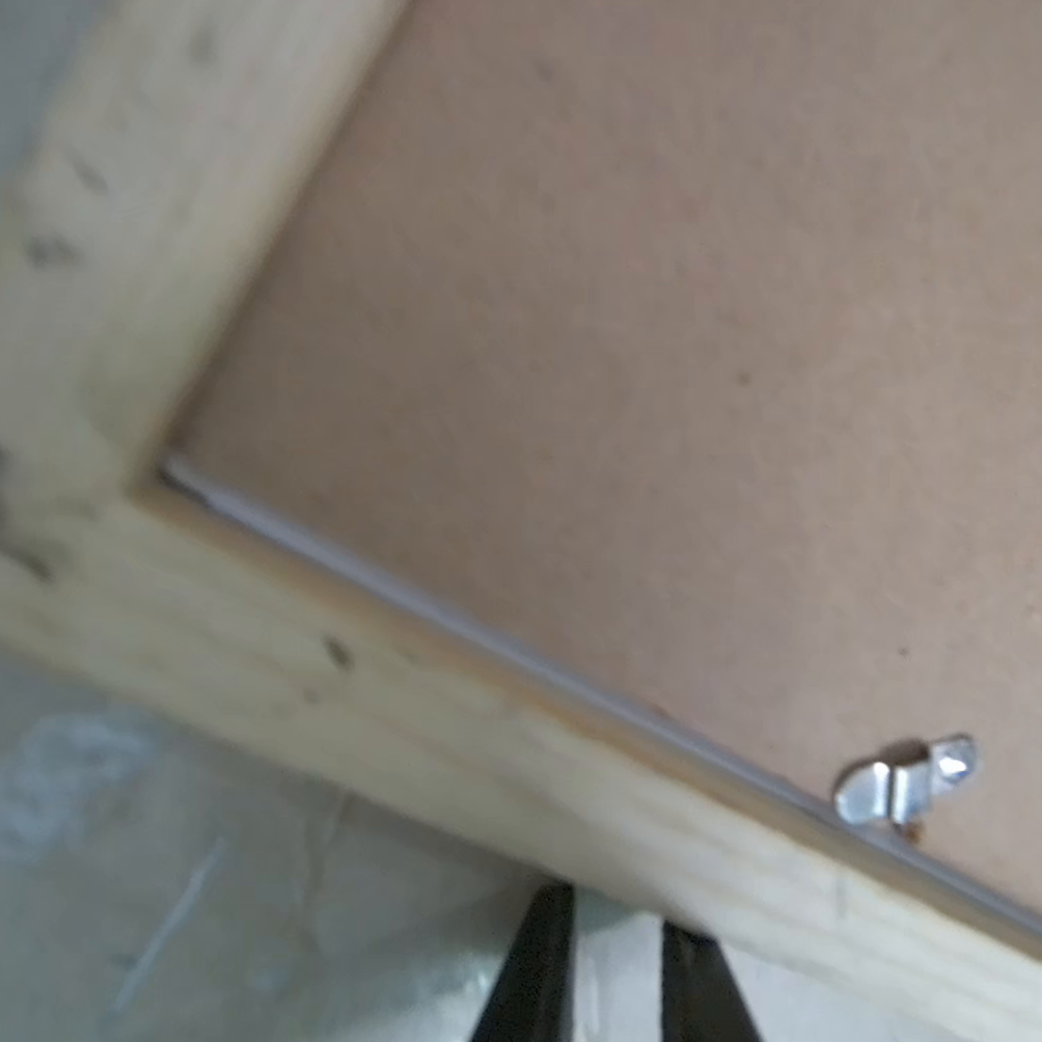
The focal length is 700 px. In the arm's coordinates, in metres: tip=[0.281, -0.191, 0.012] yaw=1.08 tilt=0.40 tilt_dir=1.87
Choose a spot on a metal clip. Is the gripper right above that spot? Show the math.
Metal clip: at (905, 782)
Going straight down, the gripper lands at: (610, 922)
Offset right in the image: about 0.043 m
Offset up in the image: about 0.014 m
Image right, in the arm's axes = (cos(yaw), sin(yaw)) = (cos(1.08), sin(1.08)) = (0.471, 0.882)
Image up, in the arm's axes = (-sin(yaw), cos(yaw)) = (-0.882, 0.471)
Move = offset right * image right + offset up * image up = 0.043 * (0.471, 0.882) + 0.014 * (-0.882, 0.471) = (0.008, 0.045) m
Target = tip + move = (0.281, -0.191) + (0.008, 0.045) = (0.289, -0.146) m
Length of the move = sqrt(0.008^2 + 0.045^2) = 0.046 m
Lined up (within 0.02 m)? 0.046 >= 0.02, so no
